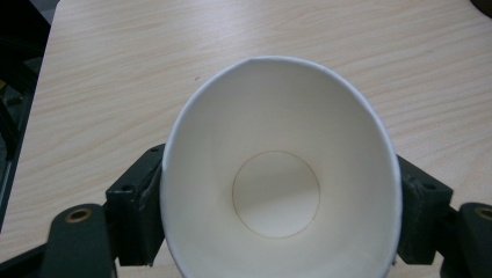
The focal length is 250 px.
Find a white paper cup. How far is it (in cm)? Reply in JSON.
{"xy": [281, 194], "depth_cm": 14.1}
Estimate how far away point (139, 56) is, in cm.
24.9
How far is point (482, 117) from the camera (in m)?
0.175
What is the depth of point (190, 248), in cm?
7.6
